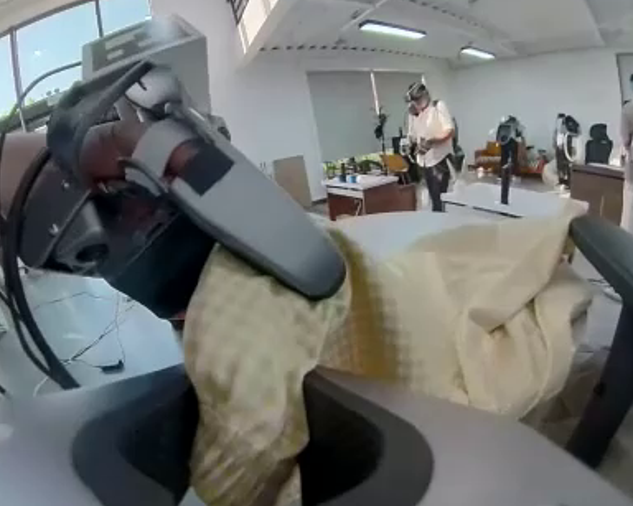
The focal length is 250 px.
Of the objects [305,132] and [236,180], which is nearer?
[236,180]

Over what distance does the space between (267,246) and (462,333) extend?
0.691 feet

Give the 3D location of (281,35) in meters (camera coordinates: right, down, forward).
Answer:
(-0.371, -3.304, 3.013)

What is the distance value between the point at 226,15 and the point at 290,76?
1479 millimetres

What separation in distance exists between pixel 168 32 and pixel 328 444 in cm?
20.6

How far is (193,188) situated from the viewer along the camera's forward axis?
95 mm

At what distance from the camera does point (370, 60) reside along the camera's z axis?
4.338 metres

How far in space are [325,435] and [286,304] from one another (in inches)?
2.10

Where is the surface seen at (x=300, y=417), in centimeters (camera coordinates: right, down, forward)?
(-0.3, 5.4, 7.4)

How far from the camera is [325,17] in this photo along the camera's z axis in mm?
2690

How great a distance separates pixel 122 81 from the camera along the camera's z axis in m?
0.083

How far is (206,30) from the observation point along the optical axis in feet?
8.958

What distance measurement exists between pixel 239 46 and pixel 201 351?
4.441 metres

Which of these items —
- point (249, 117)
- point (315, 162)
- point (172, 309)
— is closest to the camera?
point (172, 309)

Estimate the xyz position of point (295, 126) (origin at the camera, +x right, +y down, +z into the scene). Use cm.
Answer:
(-29.1, -219.5, 401.9)

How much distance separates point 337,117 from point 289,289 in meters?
4.986

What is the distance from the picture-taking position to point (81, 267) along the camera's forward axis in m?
0.101

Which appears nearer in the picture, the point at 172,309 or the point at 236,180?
the point at 236,180

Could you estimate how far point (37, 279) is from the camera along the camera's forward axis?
2090 millimetres

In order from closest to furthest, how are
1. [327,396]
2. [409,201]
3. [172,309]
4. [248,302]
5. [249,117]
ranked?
[327,396] < [248,302] < [172,309] < [409,201] < [249,117]

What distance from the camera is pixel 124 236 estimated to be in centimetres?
10.8

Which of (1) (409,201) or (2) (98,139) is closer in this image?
(2) (98,139)

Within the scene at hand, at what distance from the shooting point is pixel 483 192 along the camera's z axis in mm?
1367
